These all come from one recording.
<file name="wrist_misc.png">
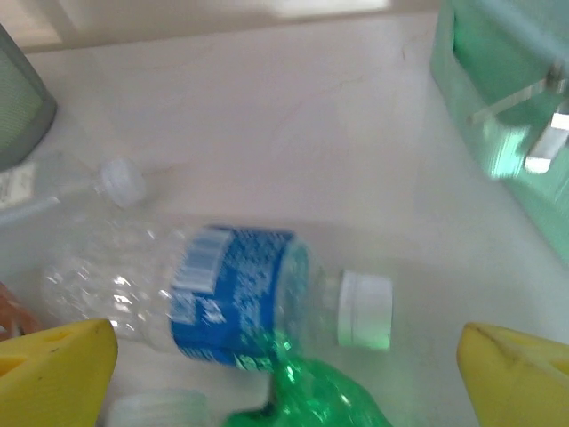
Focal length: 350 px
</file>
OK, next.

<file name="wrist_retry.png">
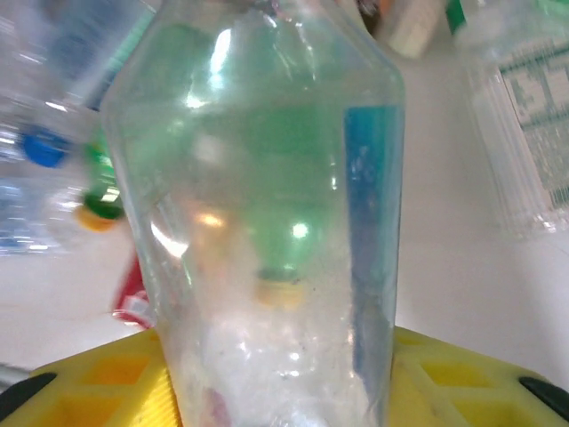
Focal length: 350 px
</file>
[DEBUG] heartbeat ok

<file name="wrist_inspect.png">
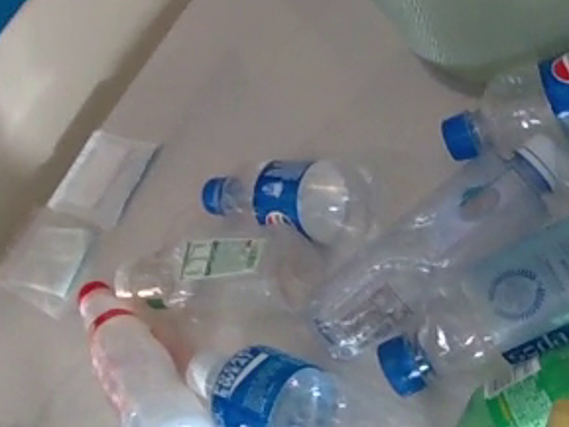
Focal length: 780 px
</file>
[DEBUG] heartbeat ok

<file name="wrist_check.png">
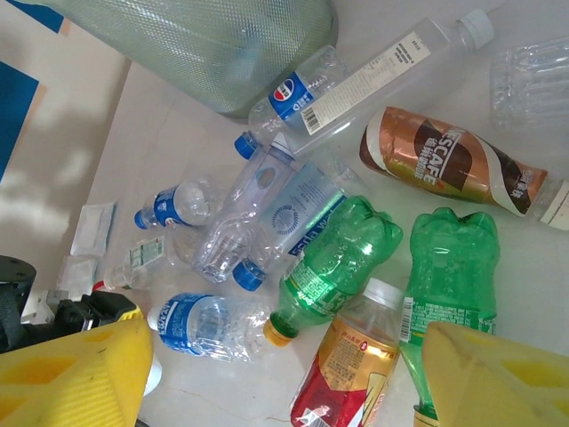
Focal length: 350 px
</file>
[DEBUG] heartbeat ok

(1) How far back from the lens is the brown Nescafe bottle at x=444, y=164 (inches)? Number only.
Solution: 10.4
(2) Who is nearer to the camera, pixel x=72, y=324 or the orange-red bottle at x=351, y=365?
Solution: orange-red bottle at x=351, y=365
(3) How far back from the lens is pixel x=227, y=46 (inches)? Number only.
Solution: 13.8
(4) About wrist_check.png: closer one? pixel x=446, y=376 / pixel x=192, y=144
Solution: pixel x=446, y=376
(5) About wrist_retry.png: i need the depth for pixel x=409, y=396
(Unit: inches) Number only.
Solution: 2.5
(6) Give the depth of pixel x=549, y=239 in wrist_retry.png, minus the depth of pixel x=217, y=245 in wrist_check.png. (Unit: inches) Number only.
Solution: -7.0
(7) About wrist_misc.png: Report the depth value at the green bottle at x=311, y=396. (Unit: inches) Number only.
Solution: 4.6
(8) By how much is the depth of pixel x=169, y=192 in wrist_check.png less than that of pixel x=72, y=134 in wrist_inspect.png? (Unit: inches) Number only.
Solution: 16.2
